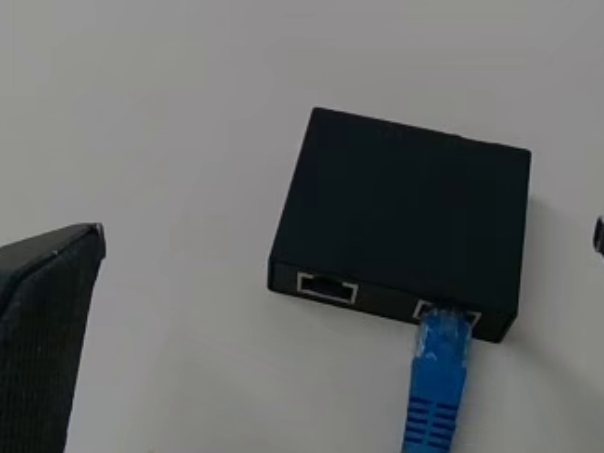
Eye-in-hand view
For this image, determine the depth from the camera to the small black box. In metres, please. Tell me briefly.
The depth at the small black box is 0.162 m.
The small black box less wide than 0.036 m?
No
